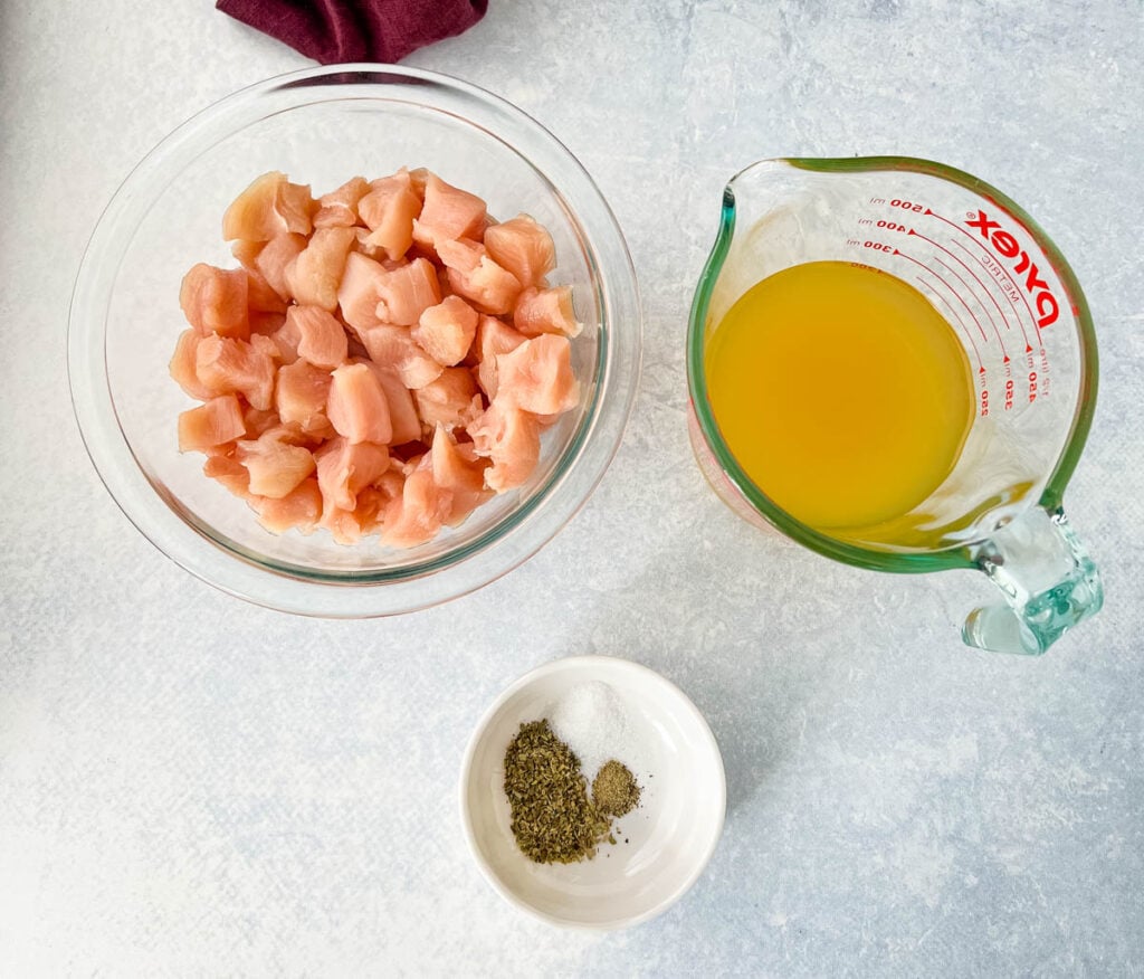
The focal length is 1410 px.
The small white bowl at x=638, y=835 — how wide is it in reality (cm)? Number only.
8.7

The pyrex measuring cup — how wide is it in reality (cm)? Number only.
11.8

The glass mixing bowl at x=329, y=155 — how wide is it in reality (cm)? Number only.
17.1

